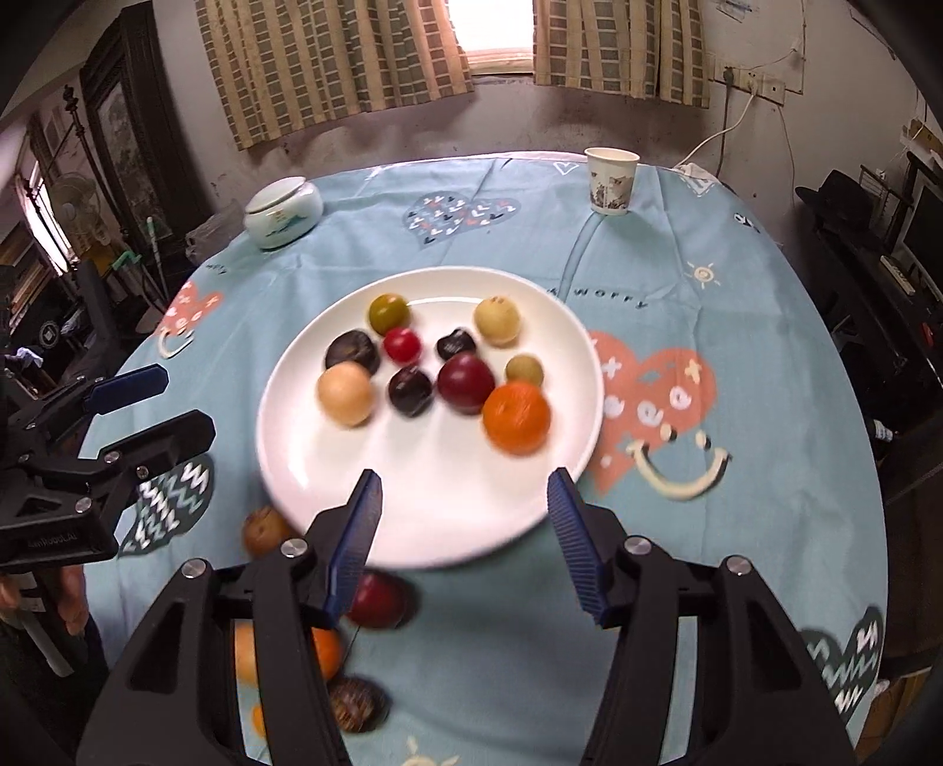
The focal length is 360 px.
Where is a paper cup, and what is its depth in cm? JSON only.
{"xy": [610, 180], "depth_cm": 37.8}
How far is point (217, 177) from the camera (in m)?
1.13
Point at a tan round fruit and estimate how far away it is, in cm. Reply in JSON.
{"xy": [346, 393], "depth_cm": 25.0}
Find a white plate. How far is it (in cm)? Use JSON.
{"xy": [448, 519], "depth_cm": 21.6}
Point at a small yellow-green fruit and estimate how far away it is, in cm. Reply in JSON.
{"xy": [523, 370], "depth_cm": 24.8}
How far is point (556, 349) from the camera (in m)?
0.27
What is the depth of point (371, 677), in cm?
16.1
